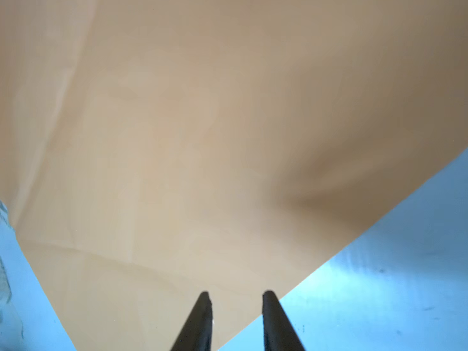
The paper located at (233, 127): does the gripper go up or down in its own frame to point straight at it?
up
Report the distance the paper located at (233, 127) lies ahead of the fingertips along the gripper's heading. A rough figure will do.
roughly 9 centimeters
